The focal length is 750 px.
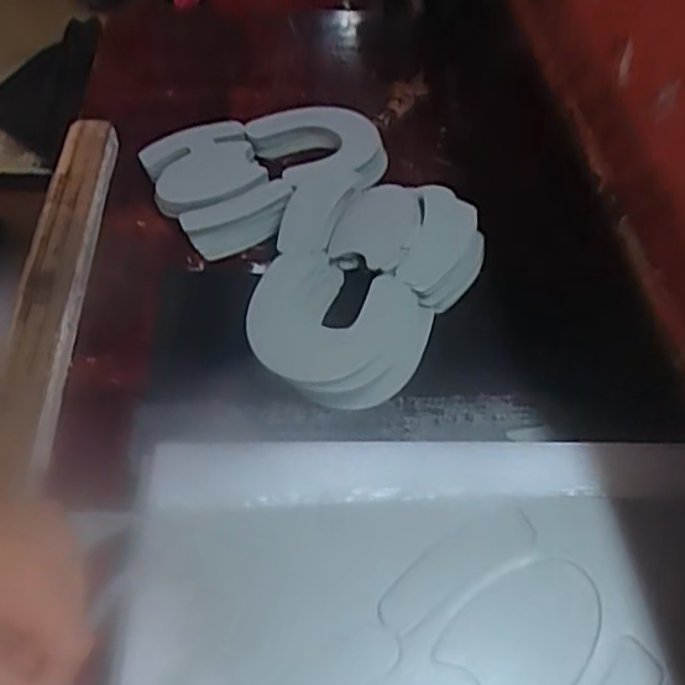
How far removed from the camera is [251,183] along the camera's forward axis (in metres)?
0.560

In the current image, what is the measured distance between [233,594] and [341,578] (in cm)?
5.1

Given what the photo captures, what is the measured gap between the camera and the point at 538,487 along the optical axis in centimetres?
38.0

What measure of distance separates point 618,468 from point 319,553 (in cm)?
16.2

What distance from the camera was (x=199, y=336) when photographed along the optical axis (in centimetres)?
48.9

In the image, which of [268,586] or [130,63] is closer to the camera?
[268,586]

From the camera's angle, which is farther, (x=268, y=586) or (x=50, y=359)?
(x=50, y=359)

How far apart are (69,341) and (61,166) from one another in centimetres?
16.7

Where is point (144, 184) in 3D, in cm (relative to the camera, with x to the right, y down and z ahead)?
(-15.1, -12.0, 57.0)

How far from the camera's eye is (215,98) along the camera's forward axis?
648 millimetres

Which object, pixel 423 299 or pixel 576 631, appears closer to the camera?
pixel 576 631

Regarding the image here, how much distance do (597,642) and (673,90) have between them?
274 mm

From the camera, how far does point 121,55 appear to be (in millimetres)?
715

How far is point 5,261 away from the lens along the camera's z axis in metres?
1.338

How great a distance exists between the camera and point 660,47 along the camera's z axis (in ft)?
2.013

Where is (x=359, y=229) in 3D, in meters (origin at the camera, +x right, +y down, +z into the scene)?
(0.011, -0.078, 0.519)

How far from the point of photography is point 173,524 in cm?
36.0

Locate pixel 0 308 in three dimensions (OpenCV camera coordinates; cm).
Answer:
(-60.2, -6.0, 131.6)

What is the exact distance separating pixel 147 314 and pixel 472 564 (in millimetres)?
267

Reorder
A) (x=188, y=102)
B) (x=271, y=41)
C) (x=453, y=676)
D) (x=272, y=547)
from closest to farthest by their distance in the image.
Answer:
1. (x=453, y=676)
2. (x=272, y=547)
3. (x=188, y=102)
4. (x=271, y=41)

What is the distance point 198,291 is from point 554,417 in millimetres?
249

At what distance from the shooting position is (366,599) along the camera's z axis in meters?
0.344

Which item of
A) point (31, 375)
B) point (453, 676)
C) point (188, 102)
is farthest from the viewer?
point (188, 102)
